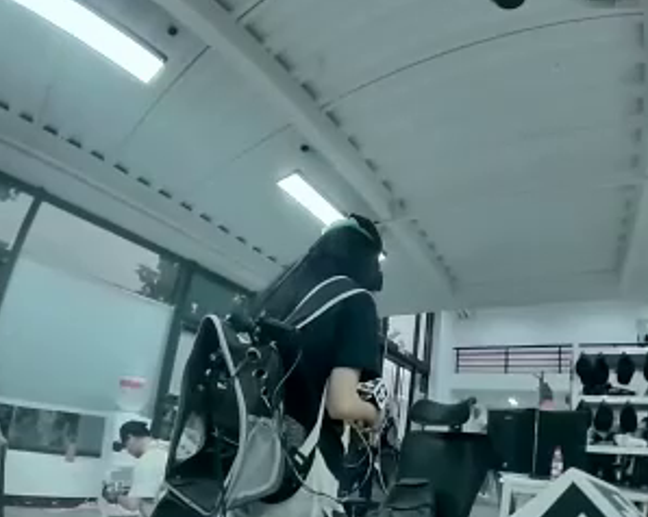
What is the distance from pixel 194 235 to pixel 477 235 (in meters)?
2.907

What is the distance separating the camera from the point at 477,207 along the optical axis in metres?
2.763

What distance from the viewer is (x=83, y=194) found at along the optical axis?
9.943 ft

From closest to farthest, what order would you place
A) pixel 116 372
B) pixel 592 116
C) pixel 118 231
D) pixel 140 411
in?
pixel 592 116 < pixel 140 411 < pixel 116 372 < pixel 118 231

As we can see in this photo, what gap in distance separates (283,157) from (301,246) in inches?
53.44

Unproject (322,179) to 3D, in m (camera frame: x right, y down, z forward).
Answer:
(-0.014, -0.673, 2.909)

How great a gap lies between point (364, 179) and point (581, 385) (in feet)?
8.088

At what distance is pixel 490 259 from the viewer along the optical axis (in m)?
3.358

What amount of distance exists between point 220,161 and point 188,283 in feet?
5.198

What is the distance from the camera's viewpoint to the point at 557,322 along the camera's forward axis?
5.728m

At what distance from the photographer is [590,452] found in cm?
184.4

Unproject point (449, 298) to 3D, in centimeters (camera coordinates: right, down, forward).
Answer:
(157.6, 45.2, 399.0)

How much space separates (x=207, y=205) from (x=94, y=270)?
4.266ft

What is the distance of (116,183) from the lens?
3081 millimetres

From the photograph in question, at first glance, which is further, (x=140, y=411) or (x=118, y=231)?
(x=118, y=231)

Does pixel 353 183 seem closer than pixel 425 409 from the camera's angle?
No

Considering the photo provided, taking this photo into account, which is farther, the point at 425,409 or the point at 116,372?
the point at 116,372

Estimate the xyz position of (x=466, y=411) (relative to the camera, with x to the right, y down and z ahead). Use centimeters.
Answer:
(61.7, 63.4, 121.3)

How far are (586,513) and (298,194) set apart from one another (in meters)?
2.500

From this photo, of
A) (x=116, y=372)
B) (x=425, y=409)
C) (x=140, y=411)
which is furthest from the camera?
(x=116, y=372)

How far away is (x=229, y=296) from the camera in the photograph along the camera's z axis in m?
4.221

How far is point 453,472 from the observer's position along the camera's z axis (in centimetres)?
110.3

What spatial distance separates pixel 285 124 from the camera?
8.129 ft
